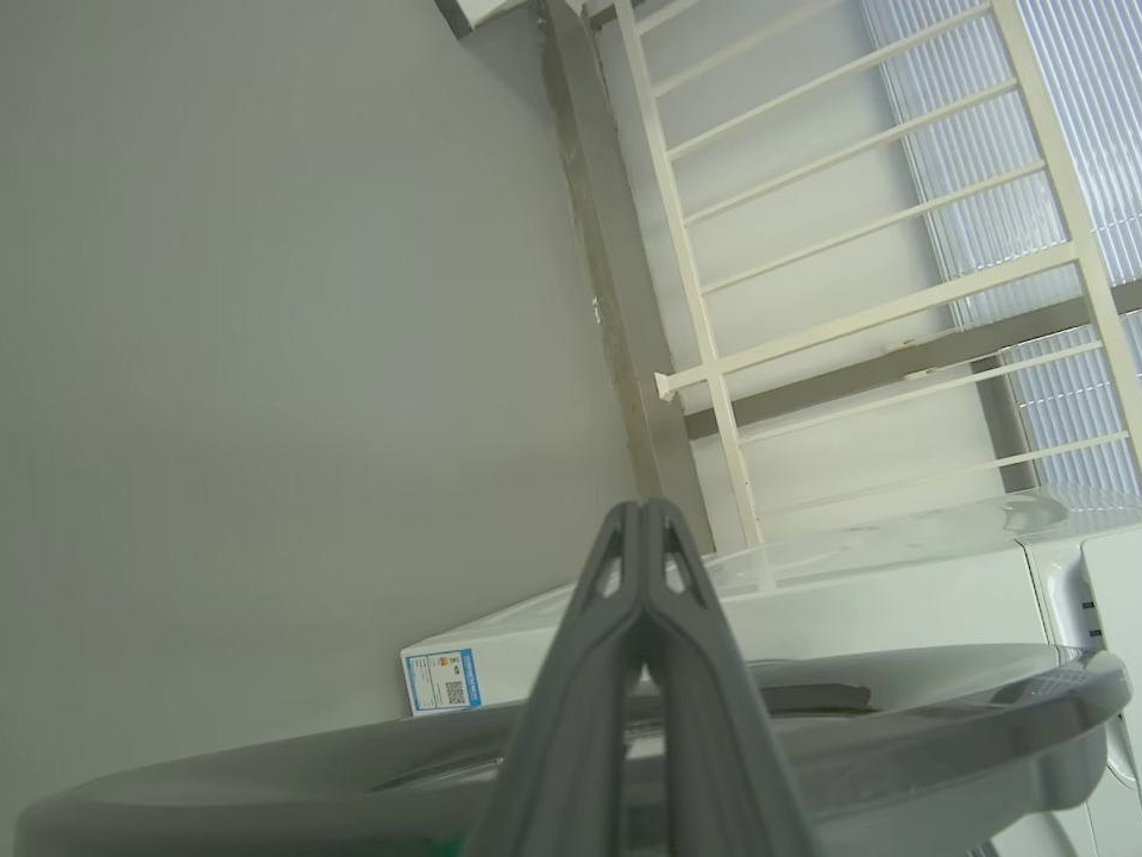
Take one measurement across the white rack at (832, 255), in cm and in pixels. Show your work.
Actual size: about 73.7 cm
Endpoints: (680, 273), (1089, 227)
Size in the image = sqrt((1089 - 680)^2 + (273 - 227)^2) = 412 px
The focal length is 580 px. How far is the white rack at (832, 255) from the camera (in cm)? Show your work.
Depth = focal length * actual size / size in the image = 580 * 73.7 / 412 = 103.8 cm
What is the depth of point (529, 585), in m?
0.925
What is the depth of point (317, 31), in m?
0.824
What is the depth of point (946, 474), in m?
1.158
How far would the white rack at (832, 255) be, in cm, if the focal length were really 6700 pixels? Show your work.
Depth = focal length * actual size / size in the image = 6700 * 73.7 / 412 = 1198.5 cm
